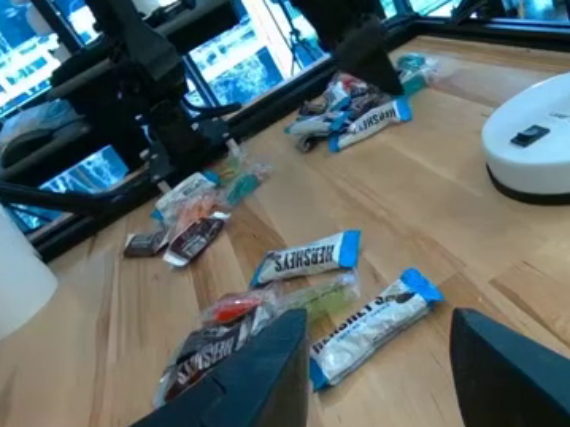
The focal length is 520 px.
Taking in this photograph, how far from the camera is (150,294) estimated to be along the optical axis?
495 mm

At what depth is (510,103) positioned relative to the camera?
38.0cm

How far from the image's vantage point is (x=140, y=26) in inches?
25.59

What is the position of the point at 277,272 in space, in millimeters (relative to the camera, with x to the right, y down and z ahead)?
(-5, 45, 396)

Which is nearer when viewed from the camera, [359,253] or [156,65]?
[359,253]

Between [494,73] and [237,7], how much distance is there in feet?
2.553

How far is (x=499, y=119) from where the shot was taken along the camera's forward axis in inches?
14.50

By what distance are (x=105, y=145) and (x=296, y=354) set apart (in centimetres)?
117.5

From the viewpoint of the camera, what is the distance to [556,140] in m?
0.314

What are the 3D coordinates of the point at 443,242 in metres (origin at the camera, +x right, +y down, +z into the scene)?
(0.108, 0.019, 0.339)

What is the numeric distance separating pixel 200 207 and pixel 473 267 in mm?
345

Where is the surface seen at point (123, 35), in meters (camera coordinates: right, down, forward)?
(-0.188, -0.209, 0.638)

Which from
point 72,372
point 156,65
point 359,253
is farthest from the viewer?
point 156,65

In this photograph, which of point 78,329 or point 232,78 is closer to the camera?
point 78,329

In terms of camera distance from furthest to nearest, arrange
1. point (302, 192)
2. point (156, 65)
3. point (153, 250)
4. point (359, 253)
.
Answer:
point (156, 65), point (153, 250), point (302, 192), point (359, 253)

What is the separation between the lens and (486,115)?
0.454 m

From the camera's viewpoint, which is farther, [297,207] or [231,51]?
[231,51]

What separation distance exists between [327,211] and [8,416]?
31.8 cm

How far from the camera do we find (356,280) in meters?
0.352

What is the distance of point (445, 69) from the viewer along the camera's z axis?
1.937ft

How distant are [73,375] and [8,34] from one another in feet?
11.736

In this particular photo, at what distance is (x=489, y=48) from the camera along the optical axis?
57.3 cm

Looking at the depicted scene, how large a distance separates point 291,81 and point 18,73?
3.282 metres
